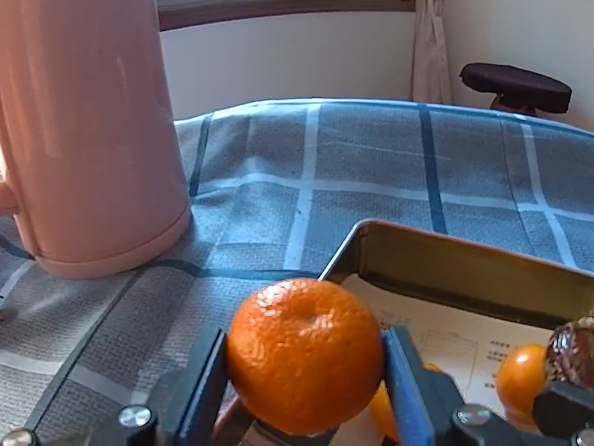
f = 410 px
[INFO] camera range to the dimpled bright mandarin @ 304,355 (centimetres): 10.0
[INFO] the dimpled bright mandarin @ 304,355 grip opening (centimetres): 4.3
